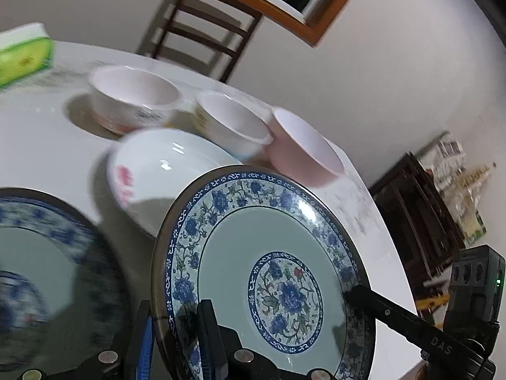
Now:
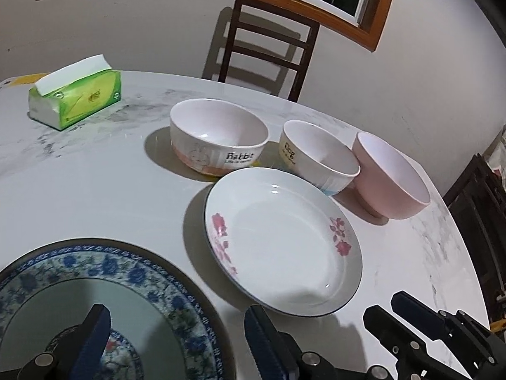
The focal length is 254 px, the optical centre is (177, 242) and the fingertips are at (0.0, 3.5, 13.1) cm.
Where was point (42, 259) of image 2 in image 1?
out of view
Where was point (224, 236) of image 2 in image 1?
[128, 185]
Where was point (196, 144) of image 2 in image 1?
[109, 103]
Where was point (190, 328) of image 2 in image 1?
[94, 272]
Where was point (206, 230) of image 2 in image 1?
[109, 179]
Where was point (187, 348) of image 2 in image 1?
[93, 291]
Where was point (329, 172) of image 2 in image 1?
[237, 137]
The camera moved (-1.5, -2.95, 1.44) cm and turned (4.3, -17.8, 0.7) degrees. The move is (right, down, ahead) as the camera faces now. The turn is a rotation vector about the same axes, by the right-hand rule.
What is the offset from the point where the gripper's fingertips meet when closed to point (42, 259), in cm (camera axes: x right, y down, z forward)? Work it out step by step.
Match in image 1: out of view, so can't triangulate
Estimated depth ≈ 17.7 cm
Right of the camera ≈ -10.5 cm
Down from the camera ≈ 1.3 cm
Offset = (right, down, depth) - fingertips = (-10.5, 1.3, 17.7) - (0.0, 3.5, 13.1) = (-10.5, -2.2, 4.6) cm
Is that point where the fingertips would close? no
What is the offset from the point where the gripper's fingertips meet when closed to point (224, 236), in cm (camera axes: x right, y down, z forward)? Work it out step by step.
Match in image 1: (128, 185)
Lens distortion: small
Without the rotation = (128, 185) rotated by (-4.3, 17.8, -0.7) degrees = (207, 205)
Disparity in y = 205 - 236 = -31 px
Pixels from centre = 205 - 242 = -37 px
Depth = (focal length × move down - pixels from centre × move ahead) / disparity = (254 × (-2.95) - (-37) × 1.44) / (-31) = (-749.3 - (-53.28)) / (-31) = -696.02 / (-31) = 22.5 cm
Right of the camera = (x - centre x) × depth / focal length = (224 - 177) × 22.5 / 254 = 4.2 cm
Down from the camera = (y - centre y) × depth / focal length = (236 - 242) × 22.5 / 254 = -0.5 cm
Offset = (right, down, depth) - fingertips = (4.2, -0.5, 22.5) - (0.0, 3.5, 13.1) = (4.2, -4.0, 9.4) cm
Is that point where the fingertips would close? no
